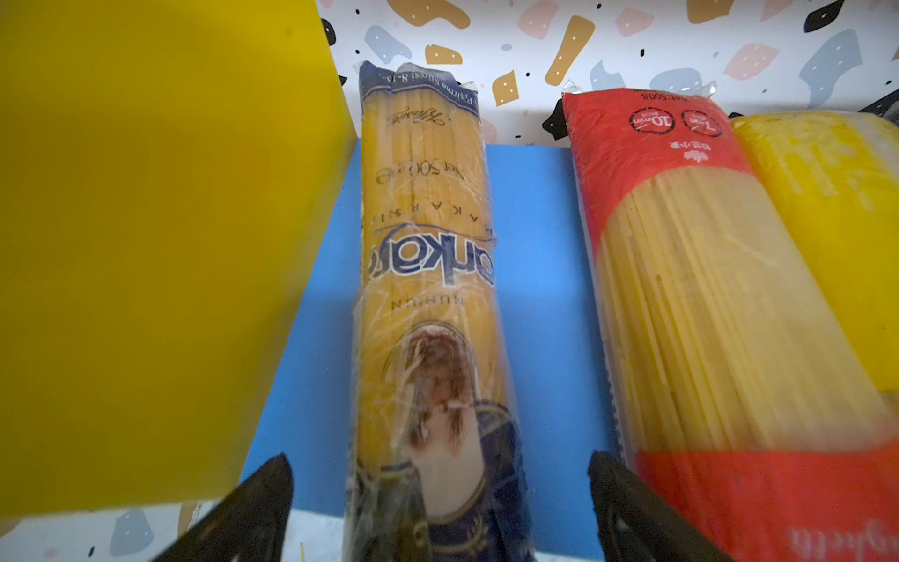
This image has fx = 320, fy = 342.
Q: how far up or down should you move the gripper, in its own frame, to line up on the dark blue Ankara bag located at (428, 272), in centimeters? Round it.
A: Up by 4 cm.
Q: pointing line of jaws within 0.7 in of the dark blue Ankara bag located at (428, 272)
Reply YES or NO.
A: NO.
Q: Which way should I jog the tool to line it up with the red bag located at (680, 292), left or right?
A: Right.
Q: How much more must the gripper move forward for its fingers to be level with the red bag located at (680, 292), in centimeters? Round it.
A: 4 cm.
